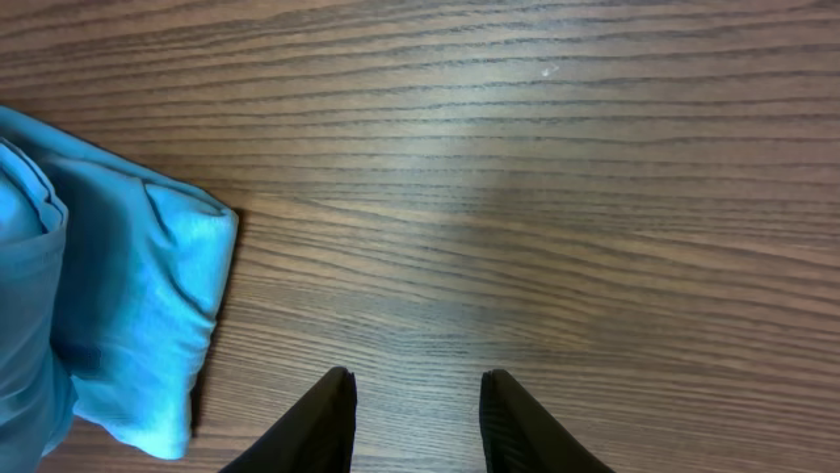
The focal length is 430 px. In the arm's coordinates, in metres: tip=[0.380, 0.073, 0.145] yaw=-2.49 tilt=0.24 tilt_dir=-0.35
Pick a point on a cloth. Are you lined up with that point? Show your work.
Cloth: pixel (150, 229)
Going straight down, the gripper lands at: (452, 235)
Error right in the picture ≈ -0.176 m
Error up in the picture ≈ 0.002 m
Picture right, in the arm's axes = (cos(yaw), sin(yaw)) = (cos(-2.49), sin(-2.49)) = (-0.795, -0.606)
Picture up, in the arm's axes = (-sin(yaw), cos(yaw)) = (0.606, -0.795)
Move = error right × picture right + error up × picture up = -0.176 × (-0.795, -0.606) + 0.002 × (0.606, -0.795) = (0.141, 0.105) m
Target = tip + move = (0.380, 0.073) + (0.141, 0.105) = (0.521, 0.178) m
Distance to move = √(0.141² + 0.105²) = 0.176 m
Lined up (within 0.02 m)? 0.176 ≥ 0.02, so no
